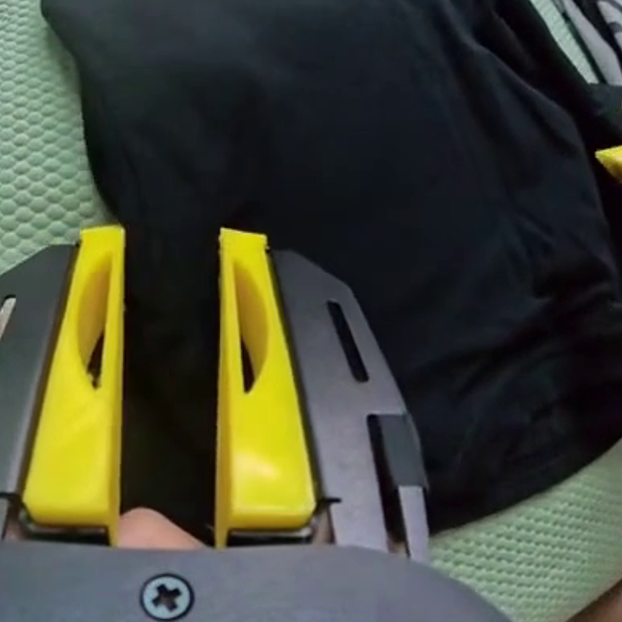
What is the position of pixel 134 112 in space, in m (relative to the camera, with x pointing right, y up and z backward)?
(-0.084, 0.100, -0.196)

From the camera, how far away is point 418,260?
0.754 ft

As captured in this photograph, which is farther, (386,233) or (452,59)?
(452,59)

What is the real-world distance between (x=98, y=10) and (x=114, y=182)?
121 mm

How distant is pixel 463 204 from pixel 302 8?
0.517 ft

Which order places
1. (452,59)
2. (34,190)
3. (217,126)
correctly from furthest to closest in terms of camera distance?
(452,59), (217,126), (34,190)

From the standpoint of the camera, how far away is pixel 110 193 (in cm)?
18.8

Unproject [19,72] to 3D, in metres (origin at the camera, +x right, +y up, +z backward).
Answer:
(-0.148, 0.127, -0.179)

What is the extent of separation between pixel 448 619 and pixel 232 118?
0.219 meters

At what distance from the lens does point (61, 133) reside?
7.13 inches

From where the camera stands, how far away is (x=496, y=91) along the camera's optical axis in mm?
274

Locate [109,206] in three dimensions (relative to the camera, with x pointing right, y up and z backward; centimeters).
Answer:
(-9.2, 4.8, -18.8)

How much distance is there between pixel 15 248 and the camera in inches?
6.43

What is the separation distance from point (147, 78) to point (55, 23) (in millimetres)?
68

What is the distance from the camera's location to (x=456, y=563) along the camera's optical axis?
0.686 ft

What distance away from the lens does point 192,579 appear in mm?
51

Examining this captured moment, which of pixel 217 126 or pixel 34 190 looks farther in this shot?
pixel 217 126

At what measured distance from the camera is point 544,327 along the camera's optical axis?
0.817ft

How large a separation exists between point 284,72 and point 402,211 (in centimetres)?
10.0

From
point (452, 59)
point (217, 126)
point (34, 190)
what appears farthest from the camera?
point (452, 59)

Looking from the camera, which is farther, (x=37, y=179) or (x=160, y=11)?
(x=160, y=11)

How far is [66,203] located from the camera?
176 millimetres

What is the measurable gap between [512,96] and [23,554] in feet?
1.118
